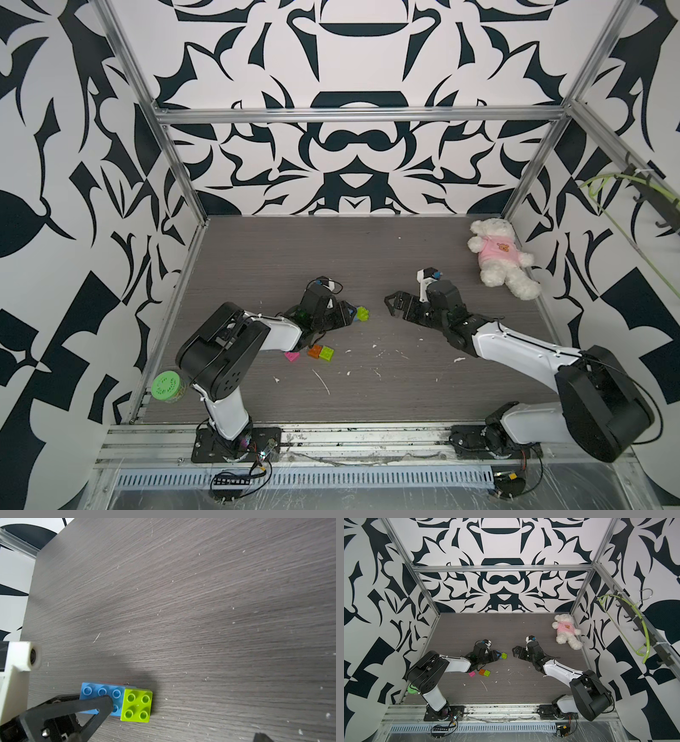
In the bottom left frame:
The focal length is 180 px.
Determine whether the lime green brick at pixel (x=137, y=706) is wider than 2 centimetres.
Yes
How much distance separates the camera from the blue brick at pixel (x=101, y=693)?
20.2 centimetres or so.
